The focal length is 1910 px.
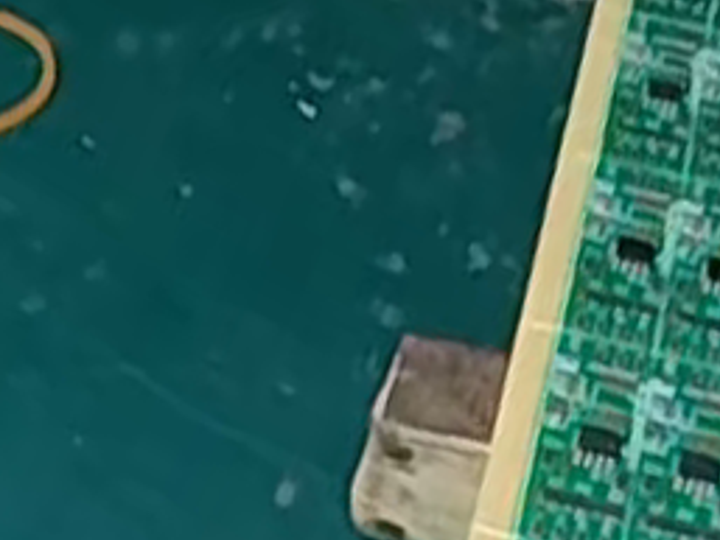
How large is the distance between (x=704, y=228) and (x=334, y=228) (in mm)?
78

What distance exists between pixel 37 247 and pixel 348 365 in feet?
0.178

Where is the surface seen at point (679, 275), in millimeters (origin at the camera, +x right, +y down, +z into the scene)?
(41, 1, 249)

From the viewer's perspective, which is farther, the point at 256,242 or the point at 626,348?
the point at 256,242

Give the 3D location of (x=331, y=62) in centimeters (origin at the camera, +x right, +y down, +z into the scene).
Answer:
(-0.5, -3.7, 34.2)

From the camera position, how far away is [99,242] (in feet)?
1.012

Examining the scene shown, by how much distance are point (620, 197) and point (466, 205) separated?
6.6 centimetres

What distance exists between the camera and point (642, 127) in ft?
0.880

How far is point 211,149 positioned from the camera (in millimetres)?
325

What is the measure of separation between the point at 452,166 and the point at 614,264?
0.083m

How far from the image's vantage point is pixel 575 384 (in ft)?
0.771

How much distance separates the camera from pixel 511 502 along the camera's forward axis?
22.2 cm

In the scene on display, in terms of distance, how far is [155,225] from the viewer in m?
0.313

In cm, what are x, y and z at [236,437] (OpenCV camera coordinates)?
(-1.8, 2.5, 28.6)

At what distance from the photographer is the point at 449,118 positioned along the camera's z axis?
33.6 centimetres

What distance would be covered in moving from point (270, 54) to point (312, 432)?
0.276 ft

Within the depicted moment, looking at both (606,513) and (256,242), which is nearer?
(606,513)

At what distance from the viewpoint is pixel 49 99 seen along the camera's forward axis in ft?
1.076

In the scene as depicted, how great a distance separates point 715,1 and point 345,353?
0.078 metres

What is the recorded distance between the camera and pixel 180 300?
11.94 inches
